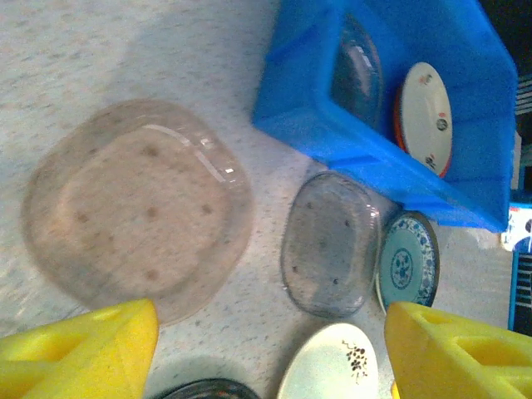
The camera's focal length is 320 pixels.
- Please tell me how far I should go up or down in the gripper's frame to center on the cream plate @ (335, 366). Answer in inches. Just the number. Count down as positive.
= 9.7
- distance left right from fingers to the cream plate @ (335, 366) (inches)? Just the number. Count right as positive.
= 2.8
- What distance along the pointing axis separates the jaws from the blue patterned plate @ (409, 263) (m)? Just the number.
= 0.288
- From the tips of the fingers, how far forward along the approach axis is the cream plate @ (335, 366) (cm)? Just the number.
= 16.1
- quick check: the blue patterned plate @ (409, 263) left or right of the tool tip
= right
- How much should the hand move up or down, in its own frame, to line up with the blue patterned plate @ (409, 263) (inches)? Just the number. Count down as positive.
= 8.1
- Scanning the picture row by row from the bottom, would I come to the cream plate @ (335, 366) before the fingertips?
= yes
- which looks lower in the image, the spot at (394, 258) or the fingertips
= the fingertips
